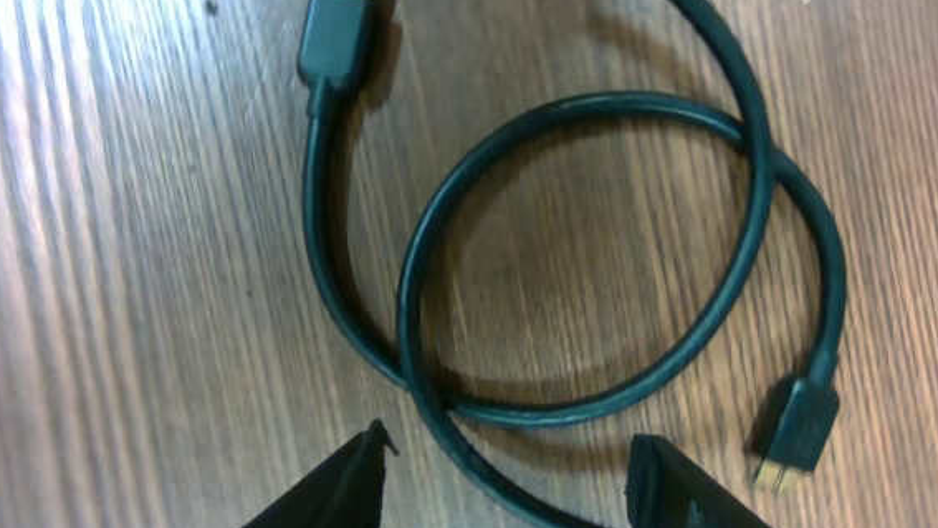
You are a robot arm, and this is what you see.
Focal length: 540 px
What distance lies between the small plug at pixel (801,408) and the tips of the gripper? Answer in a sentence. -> Right now, the small plug at pixel (801,408) is 75 mm from the gripper tips.
